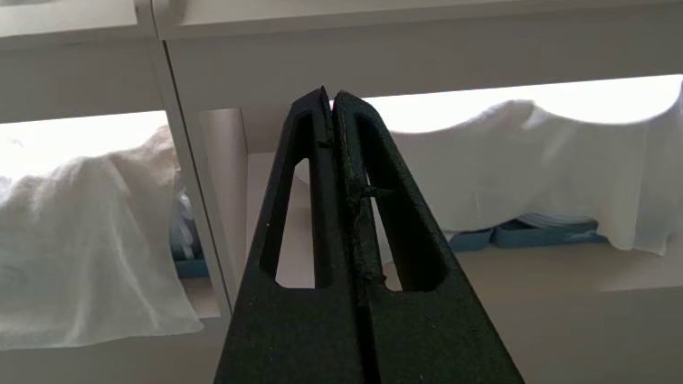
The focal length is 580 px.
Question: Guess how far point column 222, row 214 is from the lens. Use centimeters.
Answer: 72.0cm

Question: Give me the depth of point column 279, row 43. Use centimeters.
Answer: 51.7cm

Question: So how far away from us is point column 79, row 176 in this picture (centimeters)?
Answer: 77.3cm

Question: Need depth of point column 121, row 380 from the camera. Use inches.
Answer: 38.1in

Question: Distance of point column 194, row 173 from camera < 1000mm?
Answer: yes

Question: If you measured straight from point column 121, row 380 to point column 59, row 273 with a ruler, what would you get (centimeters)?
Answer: 24.4cm

